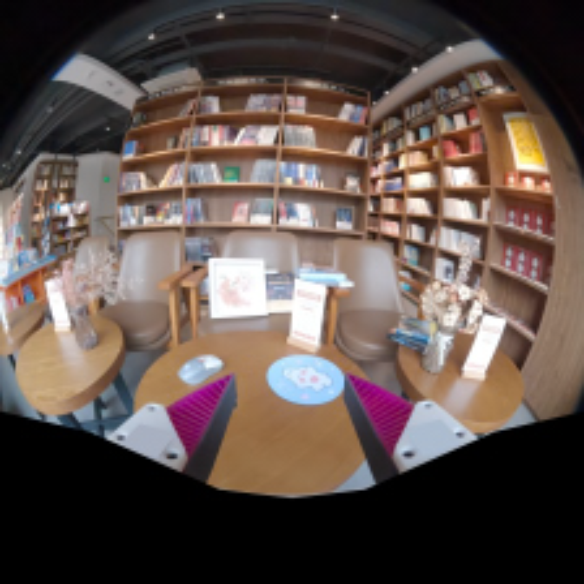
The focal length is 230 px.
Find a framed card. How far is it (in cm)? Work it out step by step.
Location: (238, 288)
Edge pixels: (209, 288), (264, 288)
Apparent size = 264 - 209 = 55 px
Physical size ≈ 27.1 cm
Distance = focal length × physical size / apparent size = 230 × 27.1 / 55 = 113.3 cm
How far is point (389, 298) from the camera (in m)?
1.341
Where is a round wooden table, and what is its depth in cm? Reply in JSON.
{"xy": [262, 439], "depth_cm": 36.9}
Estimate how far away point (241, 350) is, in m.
0.660
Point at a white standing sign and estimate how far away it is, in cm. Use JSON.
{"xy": [308, 314], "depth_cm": 67.6}
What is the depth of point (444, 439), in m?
0.062
